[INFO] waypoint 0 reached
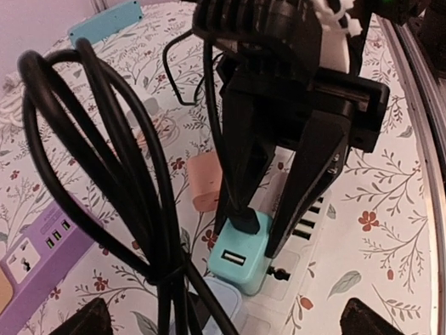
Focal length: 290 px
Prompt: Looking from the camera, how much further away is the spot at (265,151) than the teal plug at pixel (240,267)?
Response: It's 42 millimeters farther away.

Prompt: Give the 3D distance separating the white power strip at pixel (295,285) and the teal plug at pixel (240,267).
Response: Straight line: 81 millimeters.

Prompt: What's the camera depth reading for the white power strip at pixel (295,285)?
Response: I'd say 195 millimeters.

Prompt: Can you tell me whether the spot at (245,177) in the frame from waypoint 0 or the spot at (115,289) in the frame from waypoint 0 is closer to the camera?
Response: The spot at (245,177) in the frame from waypoint 0 is closer to the camera.

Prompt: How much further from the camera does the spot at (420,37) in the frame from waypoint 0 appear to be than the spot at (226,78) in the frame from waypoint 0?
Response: About 189 millimeters.

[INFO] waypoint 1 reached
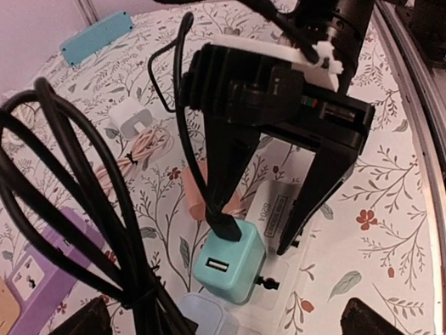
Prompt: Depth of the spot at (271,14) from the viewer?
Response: Roughly 93 millimeters from the viewpoint.

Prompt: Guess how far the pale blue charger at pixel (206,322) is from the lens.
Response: It's about 134 millimeters away.

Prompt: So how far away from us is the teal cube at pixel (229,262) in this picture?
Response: Close to 143 millimeters.

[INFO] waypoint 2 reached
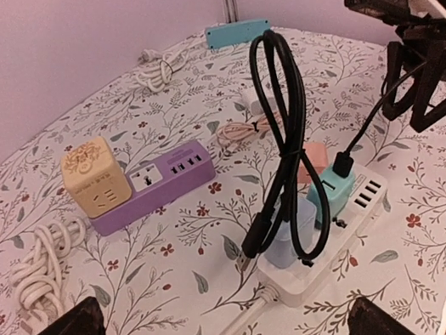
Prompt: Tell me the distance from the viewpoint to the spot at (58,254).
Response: It's about 293 millimeters away.

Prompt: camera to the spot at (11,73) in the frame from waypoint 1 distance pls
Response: Somewhere near 494 millimeters.

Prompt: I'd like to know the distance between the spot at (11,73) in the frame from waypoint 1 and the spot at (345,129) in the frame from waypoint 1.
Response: Estimated: 658 millimeters.

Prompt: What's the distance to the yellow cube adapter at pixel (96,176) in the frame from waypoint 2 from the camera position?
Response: Close to 258 millimeters.

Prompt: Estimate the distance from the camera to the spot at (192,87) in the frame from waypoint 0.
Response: Depth: 358 millimeters.

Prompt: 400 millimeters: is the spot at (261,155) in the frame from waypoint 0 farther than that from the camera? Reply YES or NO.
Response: NO.

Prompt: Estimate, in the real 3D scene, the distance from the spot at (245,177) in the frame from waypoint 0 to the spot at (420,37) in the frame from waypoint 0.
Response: The distance is about 413 millimeters.

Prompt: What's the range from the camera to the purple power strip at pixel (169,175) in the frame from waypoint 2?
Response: Roughly 323 millimeters from the viewpoint.

